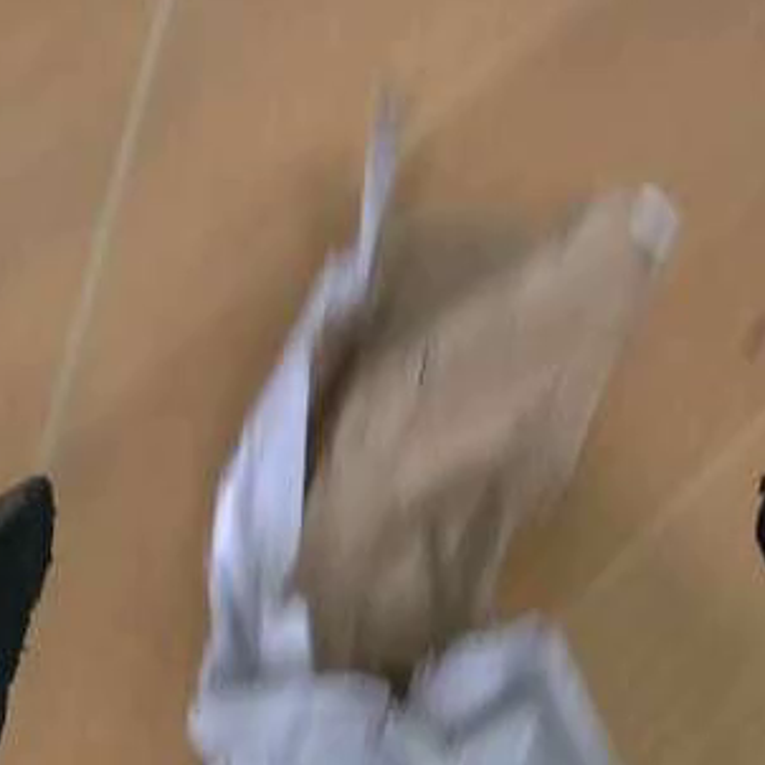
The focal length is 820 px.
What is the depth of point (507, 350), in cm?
25.8
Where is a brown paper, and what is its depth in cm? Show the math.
Location: (457, 396)
Edges: (319, 354), (574, 467)
Apparent size = √((574 − 319)² + (467 − 354)²) = 279 px
Physical size ≈ 9.0 cm
Depth = focal length × physical size / apparent size = 820 × 9.0 / 279 = 26.5 cm
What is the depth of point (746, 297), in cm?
29.1
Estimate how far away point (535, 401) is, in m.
0.26
